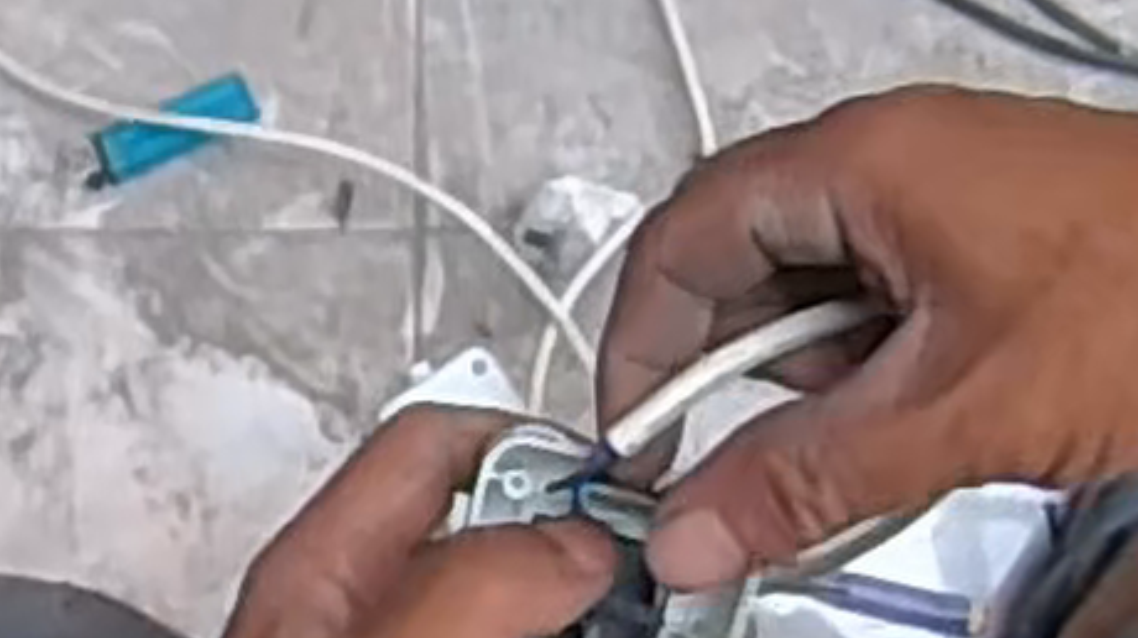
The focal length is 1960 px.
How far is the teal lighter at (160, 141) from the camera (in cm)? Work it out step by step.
Endpoints: (84, 176), (256, 97)
True size ≈ 7.9 cm
Apparent size = √((256 − 84)² + (176 − 97)²) = 189 px
Depth = focal length × true size ÷ apparent size = 1960 × 7.9 ÷ 189 = 81.9 cm
